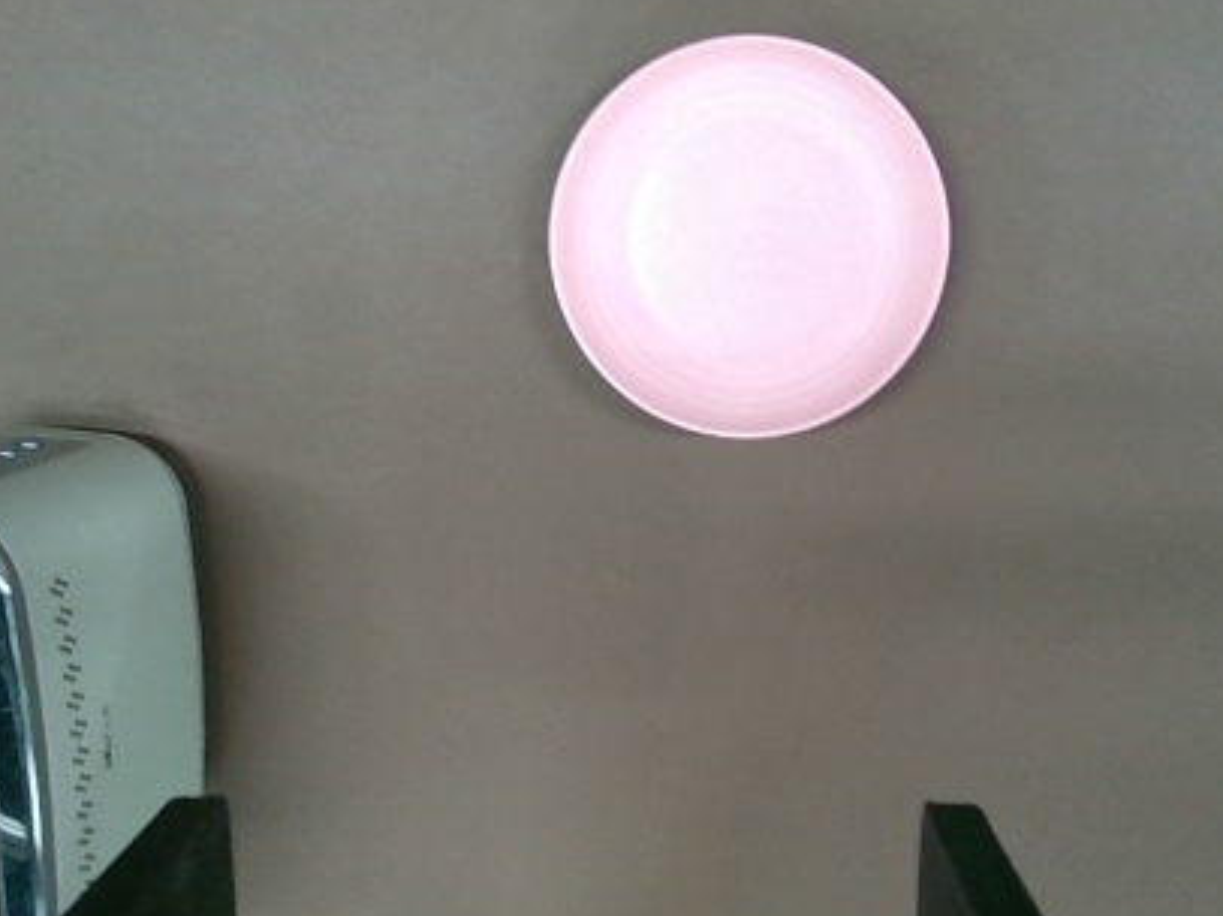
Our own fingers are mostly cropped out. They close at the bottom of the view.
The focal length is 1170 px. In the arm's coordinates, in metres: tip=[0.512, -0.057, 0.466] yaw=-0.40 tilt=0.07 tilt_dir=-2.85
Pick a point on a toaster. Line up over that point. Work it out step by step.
Toaster: at (13, 561)
Going straight down, the gripper lands at: (678, 430)
Error right in the image ≈ -0.275 m
Error up in the image ≈ -0.032 m
Image right, in the arm's axes = (cos(yaw), sin(yaw)) = (cos(-0.40), sin(-0.40)) = (0.921, -0.389)
Image up, in the arm's axes = (-sin(yaw), cos(yaw)) = (0.389, 0.921)
Move = error right × image right + error up × image up = -0.275 × (0.921, -0.389) + (-0.032) × (0.389, 0.921) = (-0.266, 0.078) m
New position = tip + move = (0.512, -0.057) + (-0.266, 0.078) = (0.246, 0.021) m
Distance to move = √((-0.266)² + 0.078²) = 0.277 m
Lined up before the move (within 0.02 m)? 0.277 ≥ 0.02, so no
